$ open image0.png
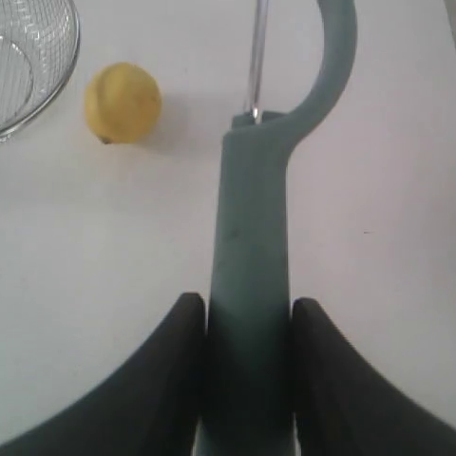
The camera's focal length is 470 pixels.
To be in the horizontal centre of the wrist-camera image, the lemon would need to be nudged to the right.
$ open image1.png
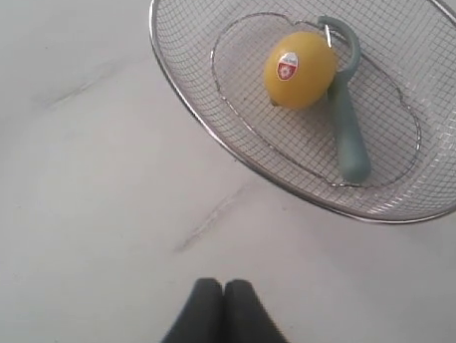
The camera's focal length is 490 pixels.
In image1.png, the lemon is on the right.
